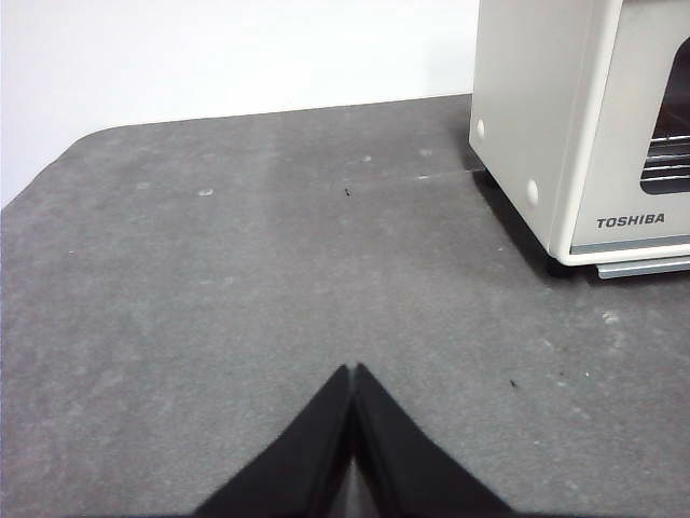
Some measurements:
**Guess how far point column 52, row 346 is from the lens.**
32.3 cm

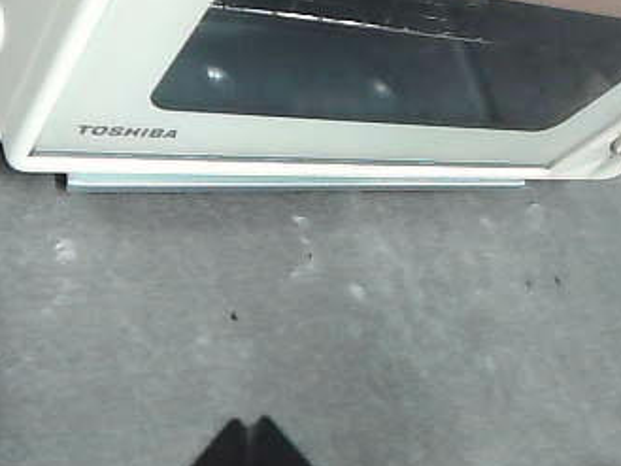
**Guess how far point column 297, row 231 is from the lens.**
42.4 cm

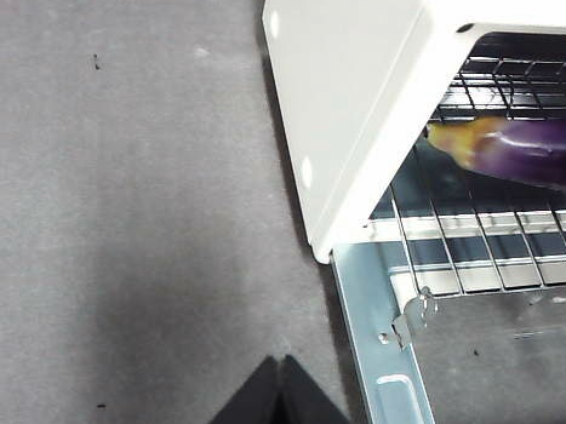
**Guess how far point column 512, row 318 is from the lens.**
35.9 cm

